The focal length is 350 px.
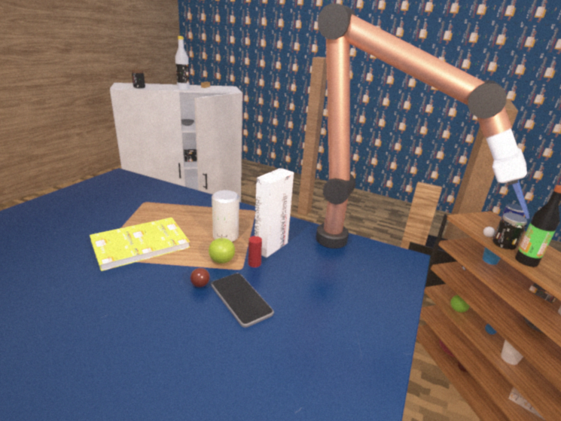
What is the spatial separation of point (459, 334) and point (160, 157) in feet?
6.635

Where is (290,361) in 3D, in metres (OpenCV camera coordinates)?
(0.016, 0.255, 0.598)

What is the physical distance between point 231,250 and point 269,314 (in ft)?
0.625

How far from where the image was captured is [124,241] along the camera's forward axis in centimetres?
85.4

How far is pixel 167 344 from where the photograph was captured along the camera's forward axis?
614 millimetres

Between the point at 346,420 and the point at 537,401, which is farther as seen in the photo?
the point at 537,401

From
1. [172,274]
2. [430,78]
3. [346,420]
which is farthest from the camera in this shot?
[172,274]

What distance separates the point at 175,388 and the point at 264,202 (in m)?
0.410

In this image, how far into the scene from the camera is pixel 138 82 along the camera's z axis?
2151 mm

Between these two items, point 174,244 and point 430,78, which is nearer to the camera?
point 430,78

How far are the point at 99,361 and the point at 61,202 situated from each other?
63.7 cm

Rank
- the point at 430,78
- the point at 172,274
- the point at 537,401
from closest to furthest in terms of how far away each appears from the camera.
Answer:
1. the point at 430,78
2. the point at 172,274
3. the point at 537,401

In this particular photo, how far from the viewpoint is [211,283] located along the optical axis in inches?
29.66

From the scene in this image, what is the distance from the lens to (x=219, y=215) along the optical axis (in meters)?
0.868

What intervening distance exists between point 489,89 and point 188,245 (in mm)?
724

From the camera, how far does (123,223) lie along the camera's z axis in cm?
96.2

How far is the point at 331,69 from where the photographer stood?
75.4cm

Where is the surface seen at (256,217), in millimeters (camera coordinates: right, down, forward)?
(-57, 16, 835)

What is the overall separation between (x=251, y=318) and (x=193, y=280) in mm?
153

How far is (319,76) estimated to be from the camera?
2528 millimetres

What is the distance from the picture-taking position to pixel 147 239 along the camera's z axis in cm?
86.6

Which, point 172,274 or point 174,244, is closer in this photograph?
point 172,274

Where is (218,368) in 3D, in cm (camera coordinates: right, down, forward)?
(-10.1, 25.7, 57.7)
